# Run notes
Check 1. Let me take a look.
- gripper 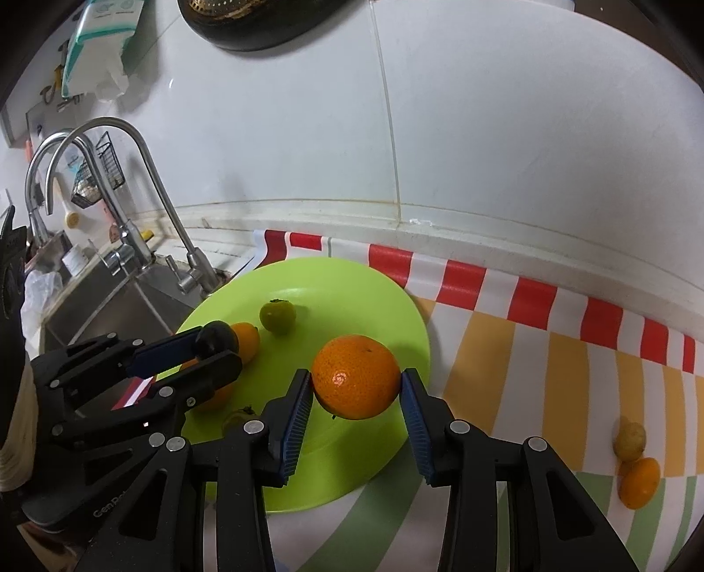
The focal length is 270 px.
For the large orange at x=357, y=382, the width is 0.04 m.
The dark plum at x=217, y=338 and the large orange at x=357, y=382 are 0.09 m apart.
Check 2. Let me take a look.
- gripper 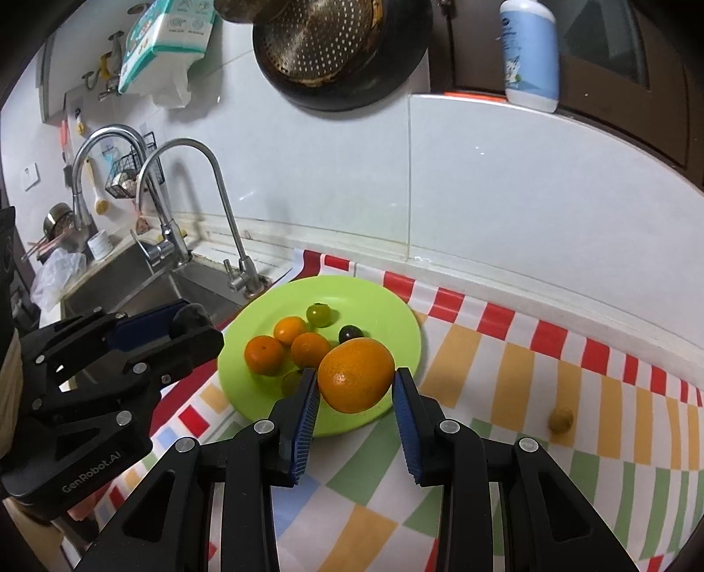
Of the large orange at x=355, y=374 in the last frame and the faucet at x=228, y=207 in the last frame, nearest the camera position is the large orange.
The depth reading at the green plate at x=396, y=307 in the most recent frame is 0.31 m.
